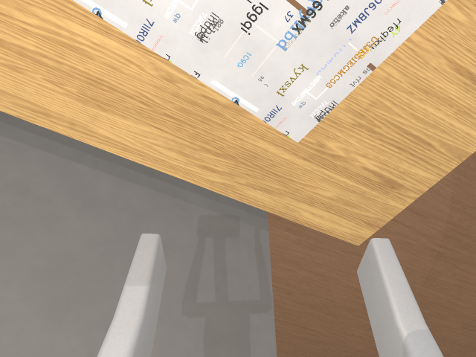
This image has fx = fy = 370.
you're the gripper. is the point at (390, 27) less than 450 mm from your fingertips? Yes
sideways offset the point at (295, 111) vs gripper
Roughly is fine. Right: 53 mm
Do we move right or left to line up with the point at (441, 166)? Right
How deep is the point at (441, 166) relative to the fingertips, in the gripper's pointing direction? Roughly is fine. 278 mm
